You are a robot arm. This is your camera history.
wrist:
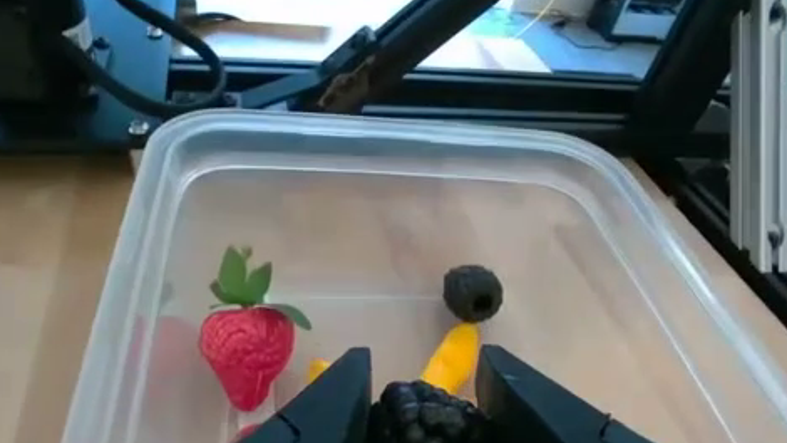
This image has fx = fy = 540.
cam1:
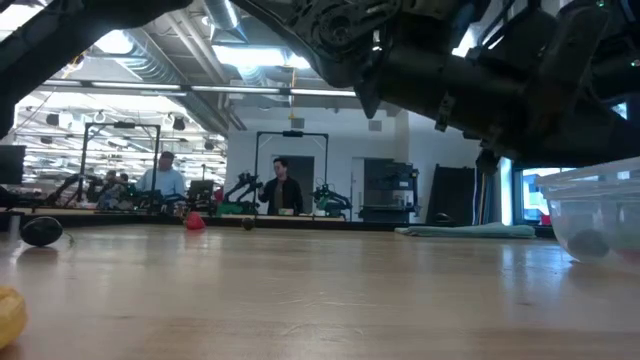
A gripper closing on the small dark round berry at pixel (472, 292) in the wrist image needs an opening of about 24 mm.
